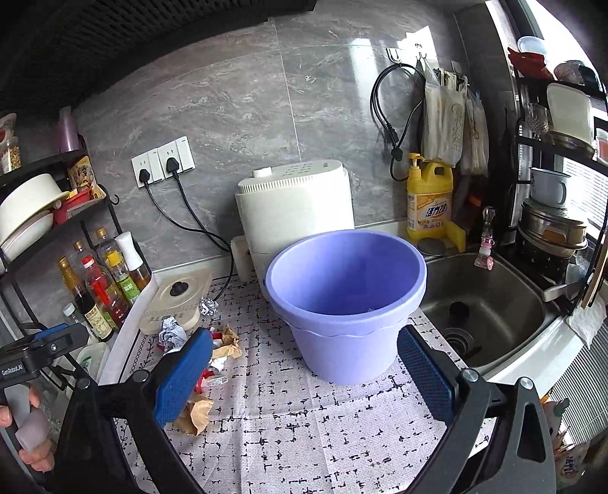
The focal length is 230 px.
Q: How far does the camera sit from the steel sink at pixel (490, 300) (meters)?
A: Around 0.496m.
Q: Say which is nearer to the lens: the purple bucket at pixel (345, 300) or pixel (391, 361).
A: Pixel (391, 361).
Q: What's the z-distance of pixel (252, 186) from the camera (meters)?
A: Around 0.349m.
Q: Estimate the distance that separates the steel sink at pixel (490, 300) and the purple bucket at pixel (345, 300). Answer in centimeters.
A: Around 46.0cm.
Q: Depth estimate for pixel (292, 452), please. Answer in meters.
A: Around 0.223m.
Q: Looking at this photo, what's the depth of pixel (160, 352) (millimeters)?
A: Around 401mm.
